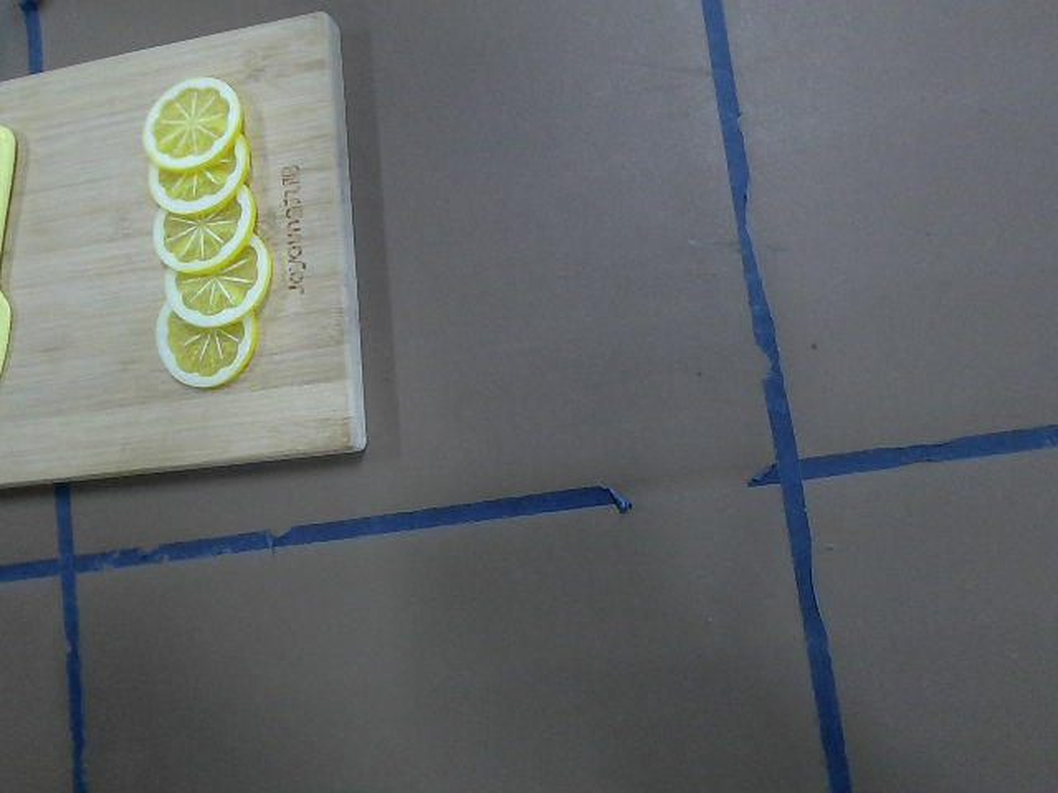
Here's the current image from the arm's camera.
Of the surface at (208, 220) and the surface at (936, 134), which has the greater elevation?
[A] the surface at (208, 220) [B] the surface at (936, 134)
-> [A] the surface at (208, 220)
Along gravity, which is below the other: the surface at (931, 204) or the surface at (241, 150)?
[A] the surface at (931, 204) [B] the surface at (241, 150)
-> [A] the surface at (931, 204)
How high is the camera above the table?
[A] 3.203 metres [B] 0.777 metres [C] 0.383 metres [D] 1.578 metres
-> [C] 0.383 metres
